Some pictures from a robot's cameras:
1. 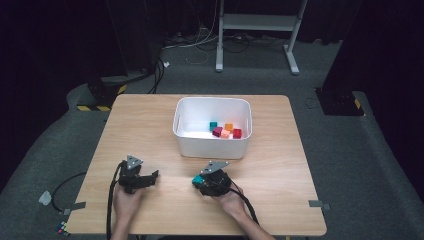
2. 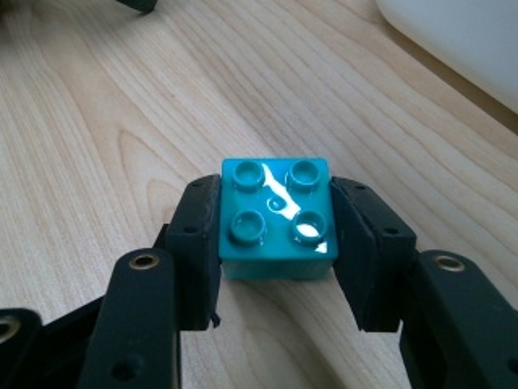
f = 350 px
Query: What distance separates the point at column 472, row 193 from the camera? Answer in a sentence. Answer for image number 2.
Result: I'd say 12.4 cm.
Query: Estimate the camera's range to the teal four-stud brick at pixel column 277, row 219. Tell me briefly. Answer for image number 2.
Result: Somewhere near 9.3 cm.
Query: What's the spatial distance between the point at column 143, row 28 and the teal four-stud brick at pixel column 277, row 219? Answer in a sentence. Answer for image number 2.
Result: I get 14.8 cm.
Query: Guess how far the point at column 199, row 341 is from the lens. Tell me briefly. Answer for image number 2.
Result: Depth: 10.6 cm.
